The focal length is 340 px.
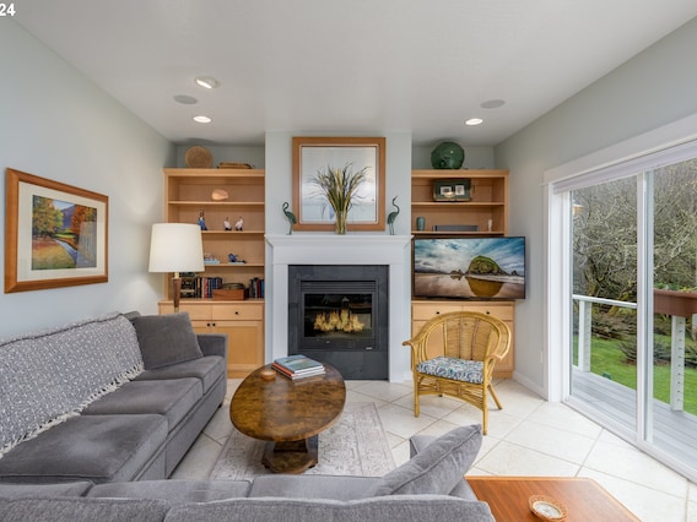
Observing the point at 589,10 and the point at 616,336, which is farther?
the point at 616,336

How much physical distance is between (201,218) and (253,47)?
7.10 ft

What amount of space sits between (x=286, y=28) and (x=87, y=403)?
240cm

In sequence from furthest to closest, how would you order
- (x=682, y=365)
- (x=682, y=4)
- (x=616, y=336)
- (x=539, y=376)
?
(x=539, y=376) > (x=616, y=336) > (x=682, y=365) > (x=682, y=4)

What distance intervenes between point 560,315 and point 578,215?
0.91m

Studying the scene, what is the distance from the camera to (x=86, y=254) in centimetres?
256

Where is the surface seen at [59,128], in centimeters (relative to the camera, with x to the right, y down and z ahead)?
(-194, -89, 230)

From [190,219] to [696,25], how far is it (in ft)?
14.5

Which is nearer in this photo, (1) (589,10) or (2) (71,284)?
(1) (589,10)

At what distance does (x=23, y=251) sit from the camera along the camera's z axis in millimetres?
2032

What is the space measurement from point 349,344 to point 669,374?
98.3 inches

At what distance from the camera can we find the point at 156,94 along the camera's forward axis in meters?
2.77

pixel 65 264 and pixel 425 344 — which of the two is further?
pixel 425 344

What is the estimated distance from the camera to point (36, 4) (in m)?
1.81

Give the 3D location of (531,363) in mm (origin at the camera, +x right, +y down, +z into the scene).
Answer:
(1804, 1006, 3311)

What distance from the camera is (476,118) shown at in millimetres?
3218

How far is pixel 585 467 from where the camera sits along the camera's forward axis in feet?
6.79

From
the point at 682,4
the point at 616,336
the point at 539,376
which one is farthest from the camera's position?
the point at 539,376

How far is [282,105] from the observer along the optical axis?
2974 millimetres

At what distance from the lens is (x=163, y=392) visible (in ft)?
6.67

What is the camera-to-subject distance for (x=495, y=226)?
4011 millimetres

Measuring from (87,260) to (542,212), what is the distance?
151 inches

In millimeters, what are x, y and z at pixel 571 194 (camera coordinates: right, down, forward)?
(1996, -599, 3014)
